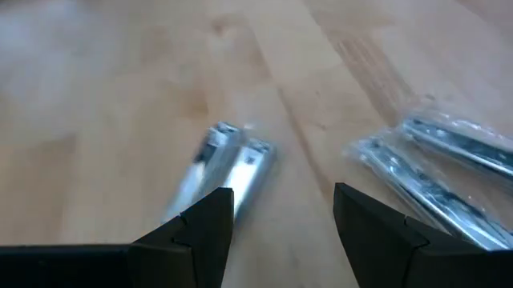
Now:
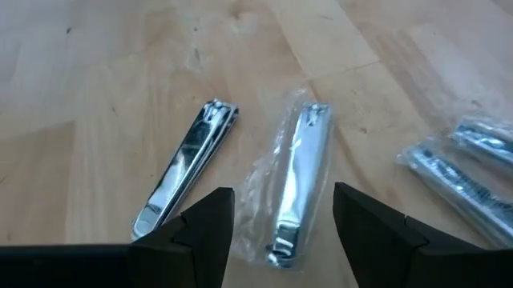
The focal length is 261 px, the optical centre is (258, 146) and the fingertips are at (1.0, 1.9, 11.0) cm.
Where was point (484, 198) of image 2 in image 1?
[424, 185]
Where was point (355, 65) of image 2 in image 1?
[321, 68]
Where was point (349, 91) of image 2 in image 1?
[313, 93]
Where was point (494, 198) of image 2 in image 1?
[433, 183]
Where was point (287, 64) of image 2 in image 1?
[259, 73]
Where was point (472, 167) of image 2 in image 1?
[415, 156]
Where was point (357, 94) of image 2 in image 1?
[320, 95]
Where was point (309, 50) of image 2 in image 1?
[281, 59]
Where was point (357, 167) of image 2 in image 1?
[314, 162]
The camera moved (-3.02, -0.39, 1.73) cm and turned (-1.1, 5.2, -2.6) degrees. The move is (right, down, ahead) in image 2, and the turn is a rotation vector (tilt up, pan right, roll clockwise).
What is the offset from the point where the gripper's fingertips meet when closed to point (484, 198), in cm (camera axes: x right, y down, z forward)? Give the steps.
Same point in image 1: (424, 185)
Lens distortion: small
With the camera's turn undone = (424, 185) rotated by (1.1, -5.2, 2.6) degrees = (390, 185)
Disparity in x = 390 - 484 = -94 px
Pixels from centre = 390 - 258 = 132 px
Depth = (focal length · move right - pixels from centre · move ahead) / disparity = (261 · (-3.02) - 132 · 1.73) / (-94) = (-788.22 - 228.36) / (-94) = -1016.58 / (-94) = 10.8 cm
Right of the camera ≈ 9.5 cm
Down from the camera ≈ 2.2 cm
From the fingertips = (right, down, depth) - fingertips = (9.5, 2.2, 10.8) - (1.0, 1.9, 11.0) = (8.5, 0.3, -0.2) cm
Between the fingers? no
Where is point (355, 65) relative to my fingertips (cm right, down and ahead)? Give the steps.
Same point in image 1: (321, 68)
Lens distortion: small
With the camera's turn undone = (321, 68) rotated by (1.1, -5.2, 2.6) degrees = (300, 66)
Disparity in x = 300 - 355 = -55 px
Pixels from centre = 300 - 258 = 42 px
Depth = (focal length · move right - pixels from centre · move ahead) / disparity = (261 · (-3.02) - 42 · 1.73) / (-55) = (-788.22 - 72.66) / (-55) = -860.88 / (-55) = 15.7 cm
Right of the camera = (x - centre x) · depth / focal length = (355 - 258) · 15.7 / 261 = 5.8 cm
Down from the camera = (y - centre y) · depth / focal length = (65 - 146) · 15.7 / 261 = -4.9 cm
From the fingertips = (right, down, depth) - fingertips = (5.8, -4.9, 15.7) - (1.0, 1.9, 11.0) = (4.8, -6.8, 4.7) cm
Between the fingers? no
